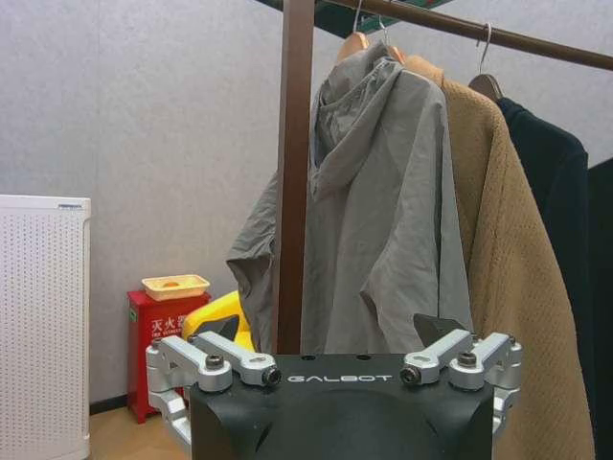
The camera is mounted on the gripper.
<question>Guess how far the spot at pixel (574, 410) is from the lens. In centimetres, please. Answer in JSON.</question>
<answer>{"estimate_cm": 36.7}</answer>
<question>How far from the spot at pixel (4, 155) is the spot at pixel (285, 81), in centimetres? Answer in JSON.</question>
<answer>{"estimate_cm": 157.5}</answer>
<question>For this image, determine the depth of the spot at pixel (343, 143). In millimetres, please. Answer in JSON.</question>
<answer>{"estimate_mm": 451}</answer>
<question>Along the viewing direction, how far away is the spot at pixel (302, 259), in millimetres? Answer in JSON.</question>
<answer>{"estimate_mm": 547}</answer>
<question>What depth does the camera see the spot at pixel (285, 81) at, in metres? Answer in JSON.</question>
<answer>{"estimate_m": 0.515}</answer>
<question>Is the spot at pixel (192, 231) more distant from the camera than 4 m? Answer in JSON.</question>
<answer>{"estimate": false}</answer>
